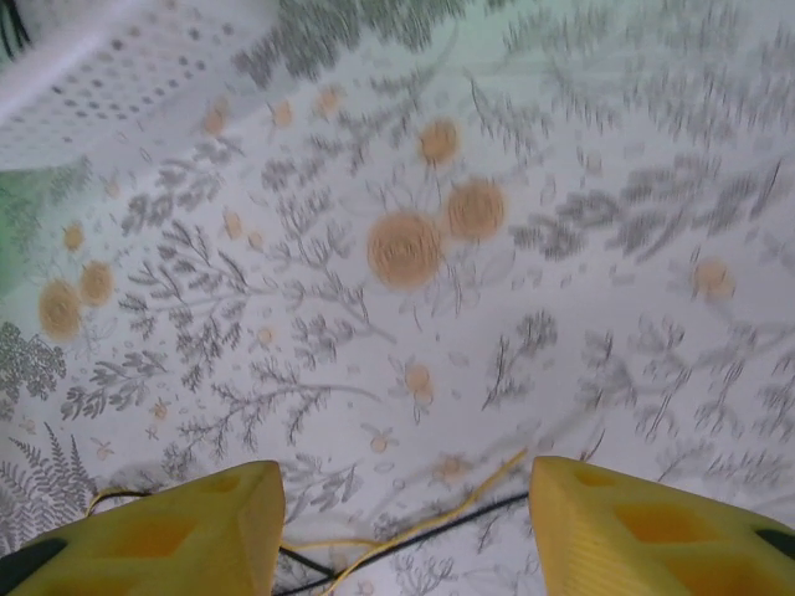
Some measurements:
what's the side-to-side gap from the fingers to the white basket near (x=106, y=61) Roughly 11.9 centimeters left for the white basket near (x=106, y=61).
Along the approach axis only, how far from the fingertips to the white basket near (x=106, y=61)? Looks like 14.7 centimeters.
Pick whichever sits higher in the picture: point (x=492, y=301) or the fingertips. In the picture, point (x=492, y=301) appears higher than the fingertips.
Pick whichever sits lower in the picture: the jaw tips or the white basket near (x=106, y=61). The jaw tips are lower in the picture.
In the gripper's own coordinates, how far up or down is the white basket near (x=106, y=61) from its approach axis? The up/down offset of the white basket near (x=106, y=61) from the tool axis, in the gripper's own frame, is 7.6 centimeters up.
